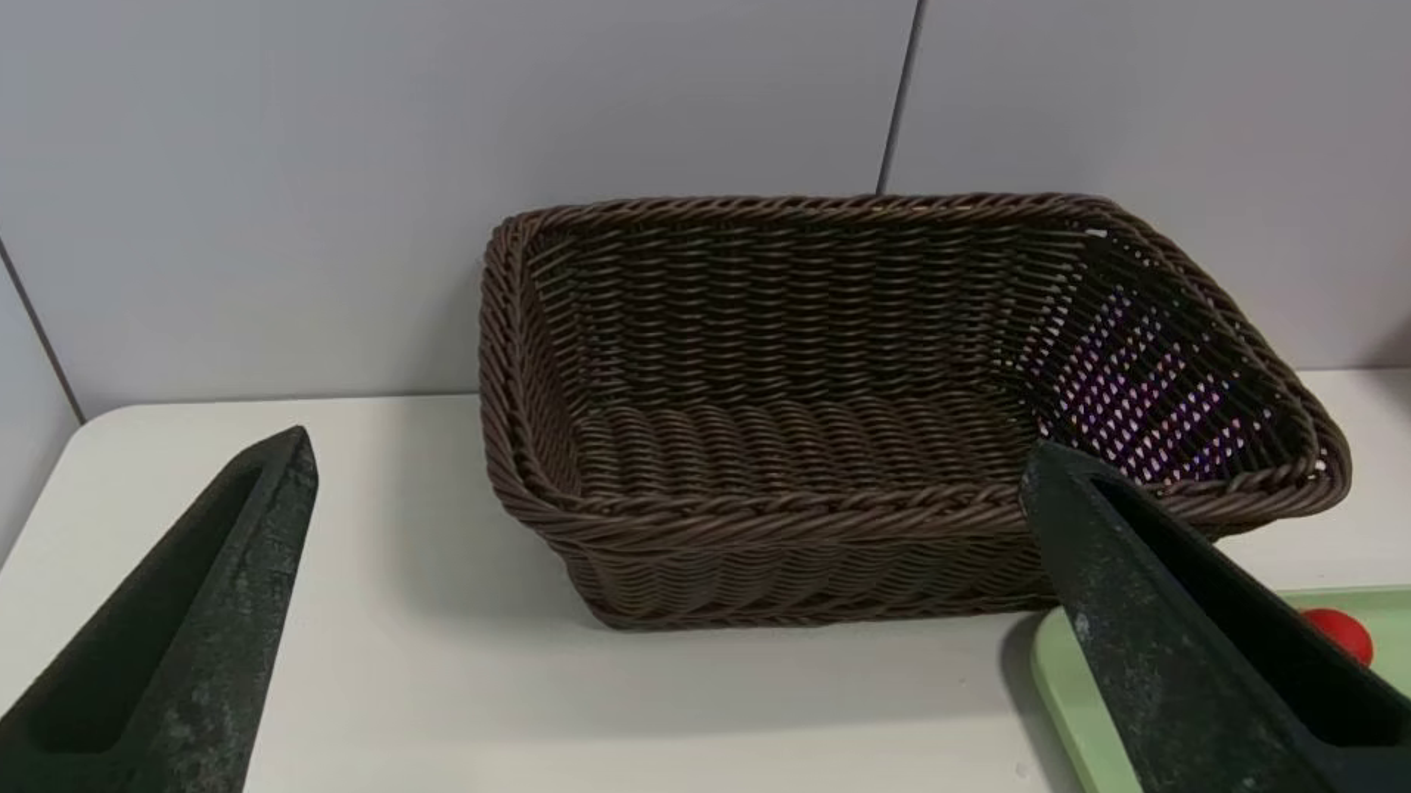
Question: Guess the length of the brown basket.
A. 5.5 inches
B. 2.6 inches
C. 1.2 inches
D. 11.6 inches
Answer: D

Question: Depth reading at the brown basket?
A. 8.8 inches
B. 18.6 inches
Answer: B

